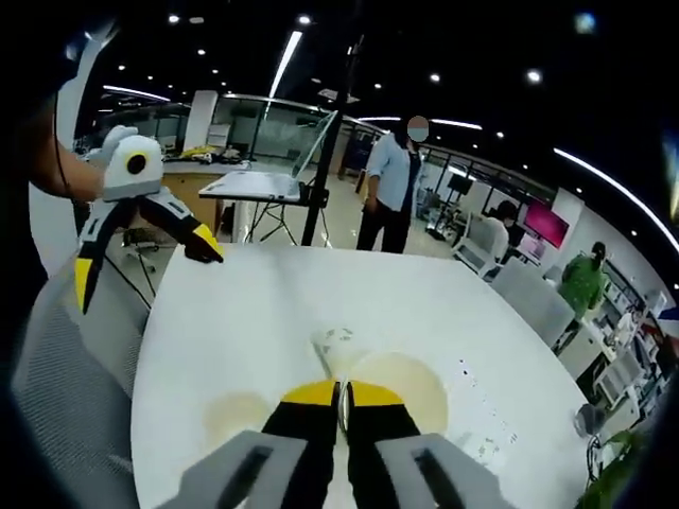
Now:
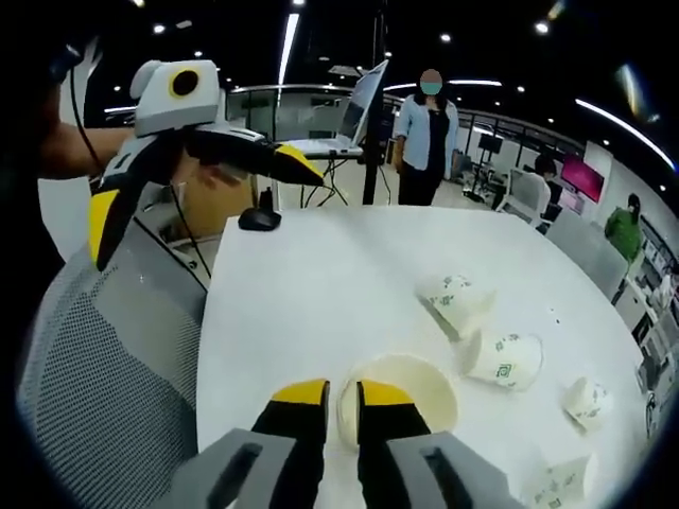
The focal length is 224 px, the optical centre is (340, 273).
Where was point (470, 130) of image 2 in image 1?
[444, 169]
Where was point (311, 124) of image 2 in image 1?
[291, 143]
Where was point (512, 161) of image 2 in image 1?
[481, 203]
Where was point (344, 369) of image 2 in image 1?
[234, 389]
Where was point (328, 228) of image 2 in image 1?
[257, 267]
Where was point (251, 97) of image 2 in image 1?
[241, 105]
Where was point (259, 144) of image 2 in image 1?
[183, 222]
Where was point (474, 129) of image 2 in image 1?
[448, 168]
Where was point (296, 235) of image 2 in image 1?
[228, 271]
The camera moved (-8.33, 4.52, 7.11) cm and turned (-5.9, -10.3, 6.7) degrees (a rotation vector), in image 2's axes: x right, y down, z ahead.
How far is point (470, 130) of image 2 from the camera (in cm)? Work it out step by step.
Same point in image 1: (444, 169)
Lens distortion: too large to triangulate
Estimated depth: about 440.7 cm
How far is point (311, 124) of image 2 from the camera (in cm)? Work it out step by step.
Same point in image 1: (291, 143)
Lens distortion: too large to triangulate
Estimated depth: about 522.1 cm
